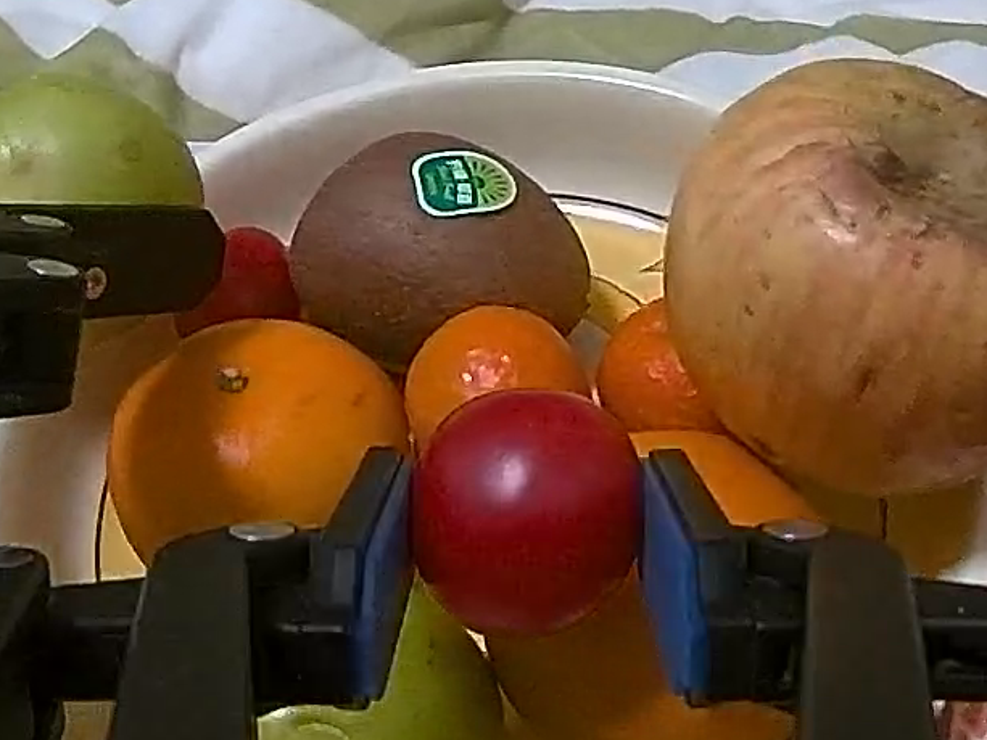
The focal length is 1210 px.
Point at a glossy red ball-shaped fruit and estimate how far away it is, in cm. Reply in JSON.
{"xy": [532, 485], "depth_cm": 12.9}
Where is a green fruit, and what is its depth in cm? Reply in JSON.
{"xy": [49, 137], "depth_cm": 20.0}
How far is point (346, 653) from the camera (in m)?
0.10
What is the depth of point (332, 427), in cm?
20.5
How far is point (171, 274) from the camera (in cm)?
19.1
